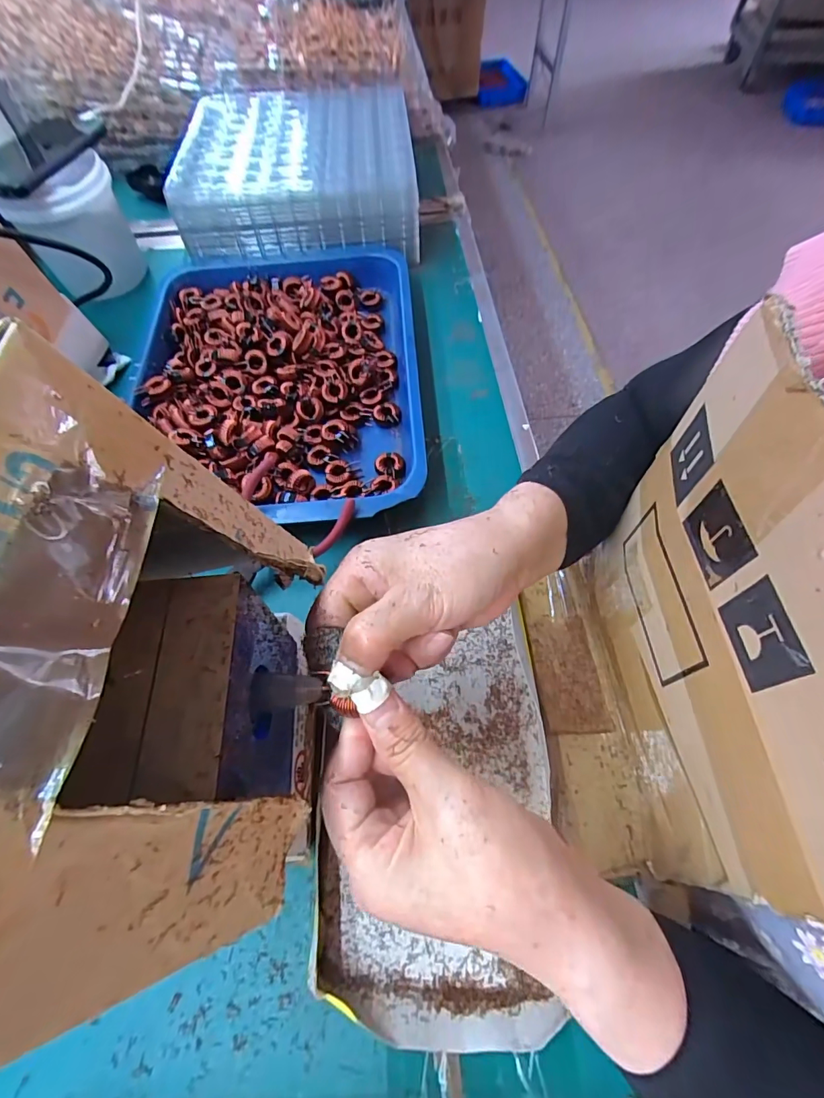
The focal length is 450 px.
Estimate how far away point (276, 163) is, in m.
0.560
